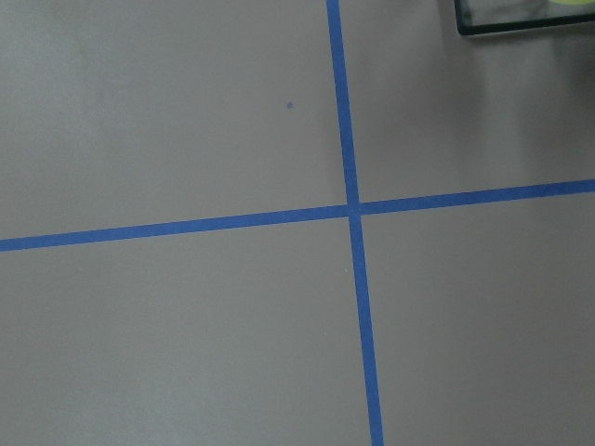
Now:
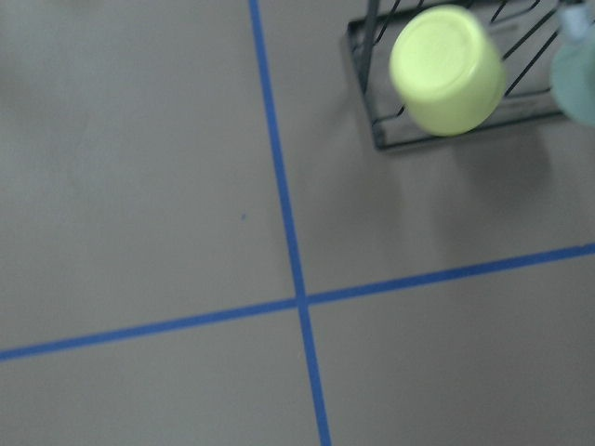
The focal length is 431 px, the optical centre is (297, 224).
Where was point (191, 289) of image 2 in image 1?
[225, 188]
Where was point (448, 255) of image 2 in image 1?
[533, 167]
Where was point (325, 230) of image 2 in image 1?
[389, 129]
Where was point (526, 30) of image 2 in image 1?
out of view
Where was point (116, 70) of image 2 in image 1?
out of view
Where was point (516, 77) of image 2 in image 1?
out of view
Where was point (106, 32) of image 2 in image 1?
out of view
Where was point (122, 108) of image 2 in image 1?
out of view
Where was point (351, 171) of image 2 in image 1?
[427, 59]
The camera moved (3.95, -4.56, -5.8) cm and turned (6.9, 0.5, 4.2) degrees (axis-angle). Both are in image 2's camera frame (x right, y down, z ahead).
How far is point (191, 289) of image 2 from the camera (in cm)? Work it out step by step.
Match in image 1: (225, 188)
Lens distortion: small
Corrected for the turn = (225, 188) rotated by (-6.9, -0.5, -4.2) degrees = (221, 245)
Disparity in y = 245 - 289 = -44 px
Pixels from centre = 245 - 224 = 21 px
Depth = (focal length * move down - pixels from centre * move ahead) / disparity = (431 * (-4.56) - 21 * (-5.8)) / (-44) = (-1965.36 - (-121.8)) / (-44) = -1843.56 / (-44) = 41.9 cm
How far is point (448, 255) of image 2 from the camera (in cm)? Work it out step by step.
Match in image 1: (533, 167)
Lens distortion: small
Corrected for the turn = (533, 167) rotated by (-6.9, -0.5, -4.2) degrees = (523, 203)
Disparity in x = 523 - 448 = 75 px
Pixels from centre = 523 - 297 = 226 px
Depth = (focal length * move right - pixels from centre * move ahead) / disparity = (431 * 3.95 - 226 * (-5.8)) / 75 = (1702.45 - (-1310.8)) / 75 = 3013.25 / 75 = 40.2 cm
